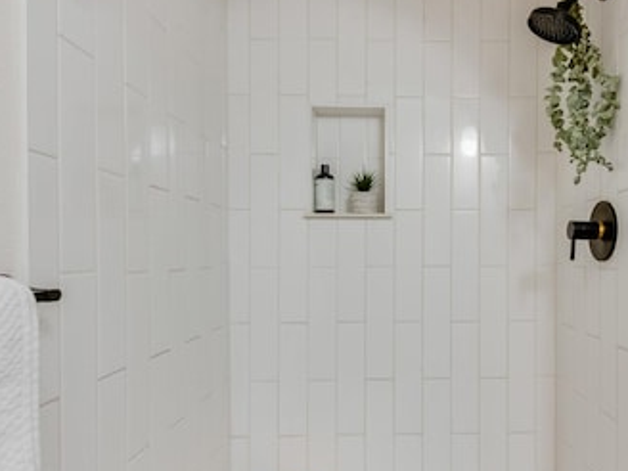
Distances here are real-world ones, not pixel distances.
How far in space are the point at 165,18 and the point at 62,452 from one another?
103cm

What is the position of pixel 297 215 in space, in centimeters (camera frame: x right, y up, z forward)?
(-4, 7, 182)

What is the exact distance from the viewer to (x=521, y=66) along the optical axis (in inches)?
66.9

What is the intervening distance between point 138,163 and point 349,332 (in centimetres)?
90

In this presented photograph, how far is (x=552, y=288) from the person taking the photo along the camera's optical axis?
1.66 m

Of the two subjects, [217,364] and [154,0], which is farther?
[217,364]

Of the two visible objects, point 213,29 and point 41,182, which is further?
point 213,29

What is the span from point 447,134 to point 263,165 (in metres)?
0.65

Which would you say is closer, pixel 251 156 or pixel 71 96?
pixel 71 96

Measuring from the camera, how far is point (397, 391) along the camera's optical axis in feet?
5.71

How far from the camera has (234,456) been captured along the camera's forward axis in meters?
1.82

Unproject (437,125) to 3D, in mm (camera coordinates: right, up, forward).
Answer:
(445, 385, 1741)

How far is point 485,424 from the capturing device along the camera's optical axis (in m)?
1.69

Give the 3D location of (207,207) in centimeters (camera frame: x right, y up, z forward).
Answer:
(-31, 8, 166)

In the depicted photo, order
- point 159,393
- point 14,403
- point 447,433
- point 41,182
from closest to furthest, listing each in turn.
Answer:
point 14,403 → point 41,182 → point 159,393 → point 447,433

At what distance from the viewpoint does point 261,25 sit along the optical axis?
184cm

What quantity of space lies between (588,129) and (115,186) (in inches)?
44.7

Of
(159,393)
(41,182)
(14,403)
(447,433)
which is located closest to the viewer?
(14,403)

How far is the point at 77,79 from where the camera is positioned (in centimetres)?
103

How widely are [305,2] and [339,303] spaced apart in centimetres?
105

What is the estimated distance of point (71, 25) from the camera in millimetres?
1020

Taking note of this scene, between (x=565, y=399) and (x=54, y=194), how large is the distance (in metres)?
1.53

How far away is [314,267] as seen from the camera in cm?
181
